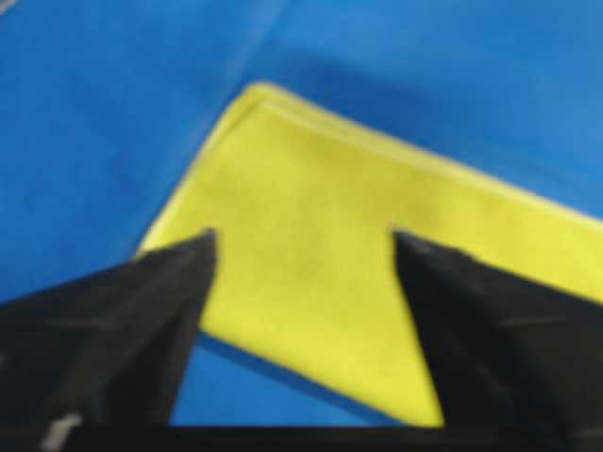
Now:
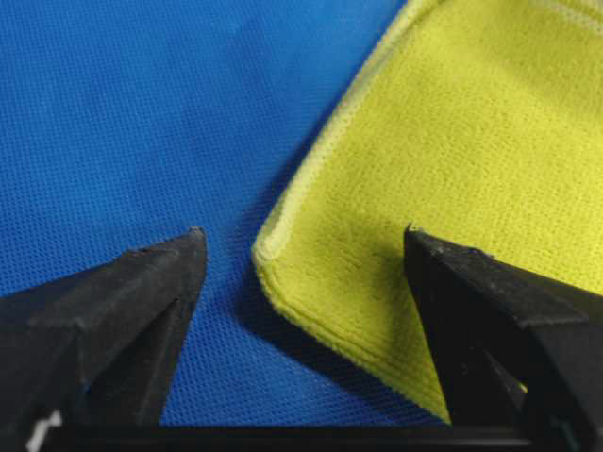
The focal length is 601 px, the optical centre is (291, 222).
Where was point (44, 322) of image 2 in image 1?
on the gripper
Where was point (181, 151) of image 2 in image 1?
[81, 228]
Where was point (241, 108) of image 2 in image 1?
[115, 201]
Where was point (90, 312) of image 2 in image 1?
on the gripper
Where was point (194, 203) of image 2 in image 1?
[90, 255]
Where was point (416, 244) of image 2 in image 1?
on the gripper
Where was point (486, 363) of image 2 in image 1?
on the gripper
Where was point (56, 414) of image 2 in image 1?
on the gripper
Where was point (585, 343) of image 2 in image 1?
on the gripper
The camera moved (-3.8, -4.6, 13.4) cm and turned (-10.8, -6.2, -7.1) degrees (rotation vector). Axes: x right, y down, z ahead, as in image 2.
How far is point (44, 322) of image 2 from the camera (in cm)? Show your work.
Same point in image 1: it moves with the camera, so can't triangulate
Depth by eye: about 9.8 cm
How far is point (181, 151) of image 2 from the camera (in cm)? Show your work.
Same point in image 1: (81, 228)
Lens distortion: small
Corrected for the turn = (81, 228) rotated by (10.8, 6.2, 7.1) degrees = (156, 93)
Parallax in y = 93 - 151 = -58 px
Pixels from centre = 93 - 222 = -129 px
Depth = (focal length * move down - pixels from centre * move ahead) / parallax = (601 * (-4.6) - (-129) * 13.4) / (-58) = (-2764.6 - (-1728.6)) / (-58) = -1036 / (-58) = 17.9 cm
